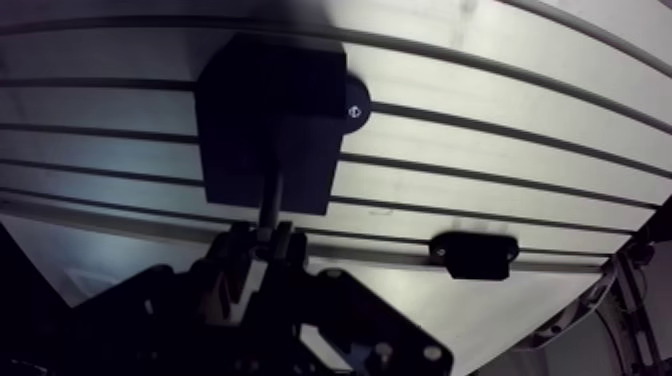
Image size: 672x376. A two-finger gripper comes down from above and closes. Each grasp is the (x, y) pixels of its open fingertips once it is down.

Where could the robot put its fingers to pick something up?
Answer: [[442, 265], [512, 257]]

